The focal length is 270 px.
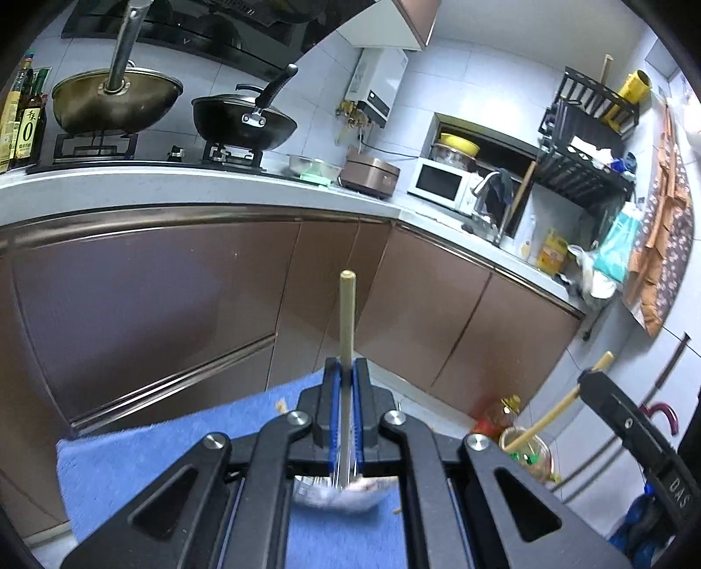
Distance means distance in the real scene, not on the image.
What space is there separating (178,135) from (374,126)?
1.280m

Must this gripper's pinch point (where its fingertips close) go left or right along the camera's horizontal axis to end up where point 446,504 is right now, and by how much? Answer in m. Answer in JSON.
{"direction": "right", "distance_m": 0.023}

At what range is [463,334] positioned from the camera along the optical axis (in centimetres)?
102.8

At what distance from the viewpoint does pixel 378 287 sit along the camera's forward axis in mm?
1183

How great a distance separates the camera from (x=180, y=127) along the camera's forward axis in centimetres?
63.9

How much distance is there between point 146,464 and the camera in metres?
0.229

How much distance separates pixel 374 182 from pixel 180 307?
1.191 metres

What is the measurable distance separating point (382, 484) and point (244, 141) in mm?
766

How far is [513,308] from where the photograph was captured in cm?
90.0

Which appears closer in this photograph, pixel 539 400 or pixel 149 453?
pixel 149 453

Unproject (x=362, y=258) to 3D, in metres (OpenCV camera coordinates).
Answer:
(0.054, -0.129, 0.967)

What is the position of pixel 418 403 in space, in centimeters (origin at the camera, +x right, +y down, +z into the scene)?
(34.6, 52.7, 119.3)

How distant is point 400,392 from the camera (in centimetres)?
123.5

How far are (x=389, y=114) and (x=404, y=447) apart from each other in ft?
6.131

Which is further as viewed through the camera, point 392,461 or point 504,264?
point 504,264

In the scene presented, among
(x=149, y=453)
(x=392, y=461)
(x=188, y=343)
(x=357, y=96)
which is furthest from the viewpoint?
(x=357, y=96)

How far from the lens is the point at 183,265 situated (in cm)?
36.5

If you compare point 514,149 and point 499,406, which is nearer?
point 499,406

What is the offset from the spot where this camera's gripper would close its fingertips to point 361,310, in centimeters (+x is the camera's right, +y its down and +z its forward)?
(6.7, 3.6, 109.6)

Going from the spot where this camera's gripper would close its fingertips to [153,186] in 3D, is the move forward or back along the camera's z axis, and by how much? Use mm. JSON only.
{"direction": "forward", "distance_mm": 125}

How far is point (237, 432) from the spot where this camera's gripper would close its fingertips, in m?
0.330

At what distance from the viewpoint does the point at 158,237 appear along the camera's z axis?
0.999 feet

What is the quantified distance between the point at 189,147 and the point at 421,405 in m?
1.470

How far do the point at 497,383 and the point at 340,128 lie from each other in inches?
60.30

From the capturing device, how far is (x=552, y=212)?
1.128 metres

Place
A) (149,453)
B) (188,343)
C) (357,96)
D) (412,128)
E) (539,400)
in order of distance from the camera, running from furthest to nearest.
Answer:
(412,128)
(357,96)
(539,400)
(188,343)
(149,453)

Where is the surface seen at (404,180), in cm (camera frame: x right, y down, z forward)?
(35.6, -70.3, 152.9)
